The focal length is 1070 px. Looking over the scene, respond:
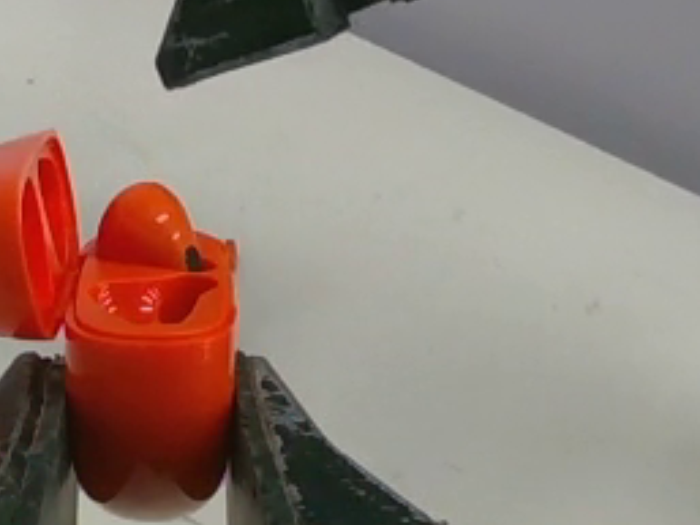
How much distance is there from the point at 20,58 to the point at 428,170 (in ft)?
0.883

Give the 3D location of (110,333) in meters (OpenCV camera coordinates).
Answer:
(-0.027, 0.008, 0.117)

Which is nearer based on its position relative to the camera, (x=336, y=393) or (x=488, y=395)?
(x=336, y=393)

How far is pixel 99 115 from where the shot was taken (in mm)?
628

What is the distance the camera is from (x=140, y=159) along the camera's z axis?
60.0cm

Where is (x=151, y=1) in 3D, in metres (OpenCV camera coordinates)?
(-0.150, -0.197, 0.791)

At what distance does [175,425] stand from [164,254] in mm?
26

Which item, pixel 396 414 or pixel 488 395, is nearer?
pixel 396 414

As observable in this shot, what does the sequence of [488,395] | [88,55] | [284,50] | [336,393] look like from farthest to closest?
[88,55]
[488,395]
[336,393]
[284,50]

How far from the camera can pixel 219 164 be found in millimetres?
622

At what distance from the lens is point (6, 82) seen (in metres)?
0.628

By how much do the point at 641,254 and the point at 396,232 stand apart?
15.8 cm

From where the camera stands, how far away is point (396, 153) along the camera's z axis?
69.5 cm

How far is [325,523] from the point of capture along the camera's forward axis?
0.287 ft

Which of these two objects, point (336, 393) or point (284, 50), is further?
point (336, 393)

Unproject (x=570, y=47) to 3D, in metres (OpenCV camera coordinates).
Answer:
(0.156, -0.156, 0.813)

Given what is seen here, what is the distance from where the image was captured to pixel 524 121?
794mm

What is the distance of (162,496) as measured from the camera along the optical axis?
0.125 meters

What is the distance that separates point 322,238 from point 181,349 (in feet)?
1.542

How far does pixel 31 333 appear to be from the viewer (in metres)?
0.121

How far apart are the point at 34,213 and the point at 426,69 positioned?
28.35 inches

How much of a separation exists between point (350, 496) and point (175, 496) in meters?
0.038

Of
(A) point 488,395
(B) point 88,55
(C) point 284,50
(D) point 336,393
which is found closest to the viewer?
(C) point 284,50
